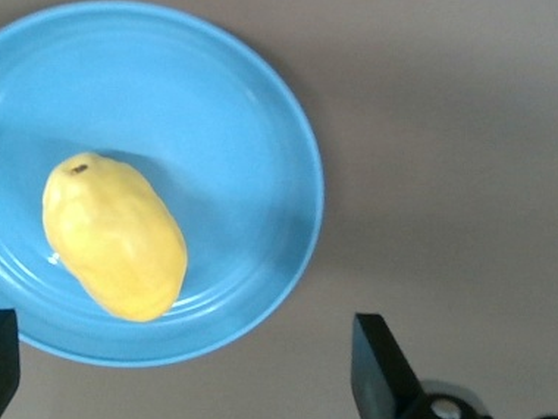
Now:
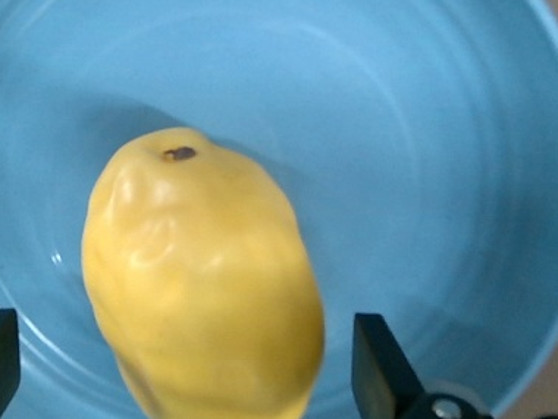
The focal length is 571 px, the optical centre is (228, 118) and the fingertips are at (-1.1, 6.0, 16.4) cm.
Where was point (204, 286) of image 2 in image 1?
[101, 234]
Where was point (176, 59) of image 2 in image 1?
[77, 113]
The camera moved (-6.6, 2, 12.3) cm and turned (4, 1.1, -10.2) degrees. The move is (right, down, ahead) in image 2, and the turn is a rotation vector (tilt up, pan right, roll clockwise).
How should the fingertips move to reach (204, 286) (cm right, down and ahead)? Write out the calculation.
In image 1: (101, 234)
Lens distortion: small
Corrected for the turn = (101, 234) rotated by (-4, -1.1, 10.2) degrees = (65, 251)
Parallax in x = 65 - 204 = -139 px
Pixels from centre = 65 - 228 = -163 px
Depth = (focal length * move right - pixels from centre * move ahead) / parallax = (571 * (-6.6) - (-163) * 12.3) / (-139) = (-3768.6 - (-2004.9)) / (-139) = -1763.7 / (-139) = 12.7 cm
Right of the camera = (x - centre x) * depth / focal length = (204 - 228) * 12.7 / 571 = -0.5 cm
Down from the camera = (y - centre y) * depth / focal length = (286 - 118) * 12.7 / 571 = 3.7 cm
Offset = (right, down, depth) - fingertips = (-0.5, 3.7, 12.7) - (-1.1, 6.0, 16.4) = (0.6, -2.3, -3.7) cm
If I closed now, would that point be between the fingertips? no
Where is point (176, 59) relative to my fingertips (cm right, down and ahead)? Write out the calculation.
In image 1: (77, 113)
Lens distortion: small
Corrected for the turn = (77, 113) rotated by (-4, -1.1, 10.2) degrees = (65, 125)
Parallax in x = 65 - 176 = -111 px
Pixels from centre = 65 - 228 = -163 px
Depth = (focal length * move right - pixels from centre * move ahead) / parallax = (571 * (-6.6) - (-163) * 12.3) / (-111) = (-3768.6 - (-2004.9)) / (-111) = -1763.7 / (-111) = 15.9 cm
Right of the camera = (x - centre x) * depth / focal length = (176 - 228) * 15.9 / 571 = -1.4 cm
Down from the camera = (y - centre y) * depth / focal length = (59 - 118) * 15.9 / 571 = -1.6 cm
Offset = (right, down, depth) - fingertips = (-1.4, -1.6, 15.9) - (-1.1, 6.0, 16.4) = (-0.3, -7.6, -0.5) cm
If I closed now, would that point be between the fingertips? no
